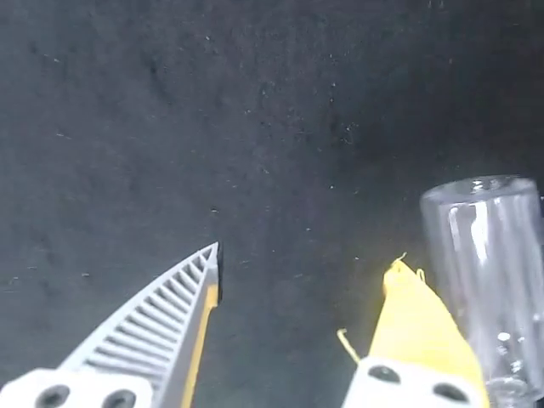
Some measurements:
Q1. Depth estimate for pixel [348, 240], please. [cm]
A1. about 19.6 cm

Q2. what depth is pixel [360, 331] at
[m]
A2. about 0.203 m

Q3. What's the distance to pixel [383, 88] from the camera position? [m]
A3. about 0.181 m

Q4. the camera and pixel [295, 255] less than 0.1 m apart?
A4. nope

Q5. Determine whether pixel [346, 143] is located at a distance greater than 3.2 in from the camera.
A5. yep

